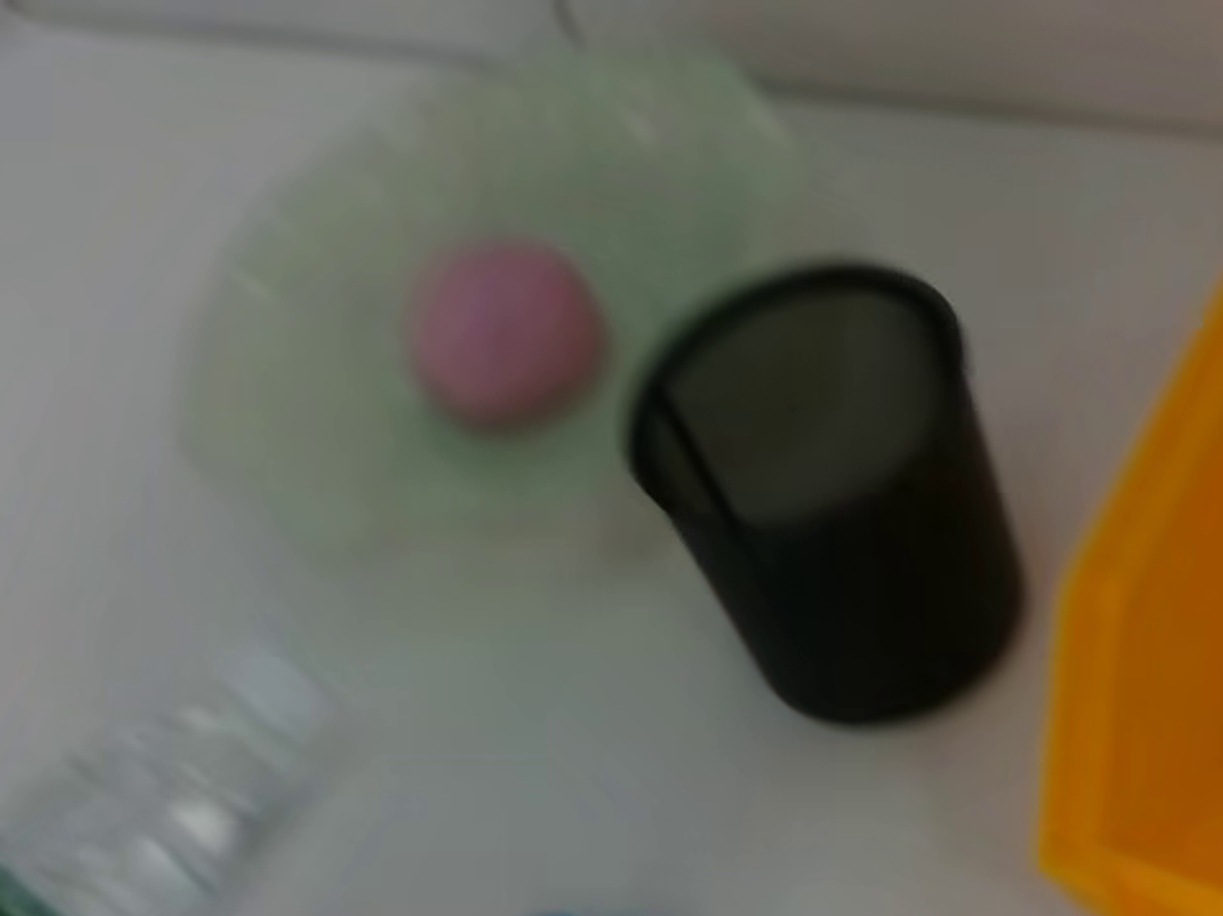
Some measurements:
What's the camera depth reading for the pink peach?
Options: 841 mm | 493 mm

493 mm

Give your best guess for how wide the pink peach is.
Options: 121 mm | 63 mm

63 mm

